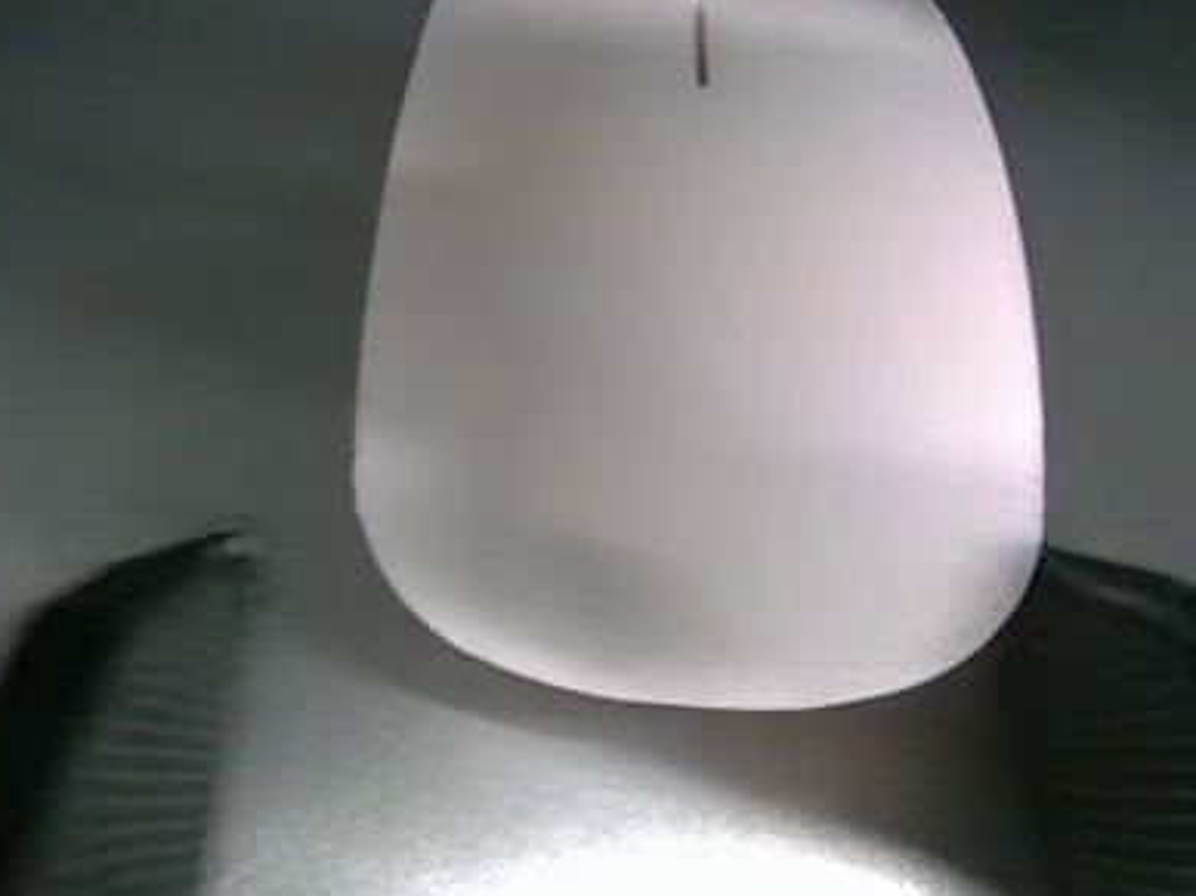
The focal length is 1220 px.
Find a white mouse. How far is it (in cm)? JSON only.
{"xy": [699, 440], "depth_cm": 9.4}
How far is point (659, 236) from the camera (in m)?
0.10
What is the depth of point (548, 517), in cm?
9.0
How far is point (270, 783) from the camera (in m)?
0.10
